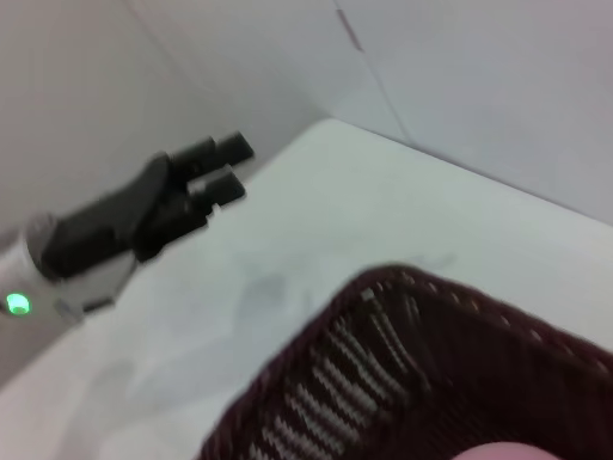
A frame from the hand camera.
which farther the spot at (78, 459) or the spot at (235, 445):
The spot at (78, 459)
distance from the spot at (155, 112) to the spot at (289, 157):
27.1 cm
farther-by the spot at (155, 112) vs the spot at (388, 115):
33.5 cm
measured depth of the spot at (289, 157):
86.6 cm
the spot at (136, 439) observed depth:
63.7 cm
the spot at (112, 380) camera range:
72.1 cm
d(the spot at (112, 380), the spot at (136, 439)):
10.0 cm
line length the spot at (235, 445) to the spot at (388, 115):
37.6 cm
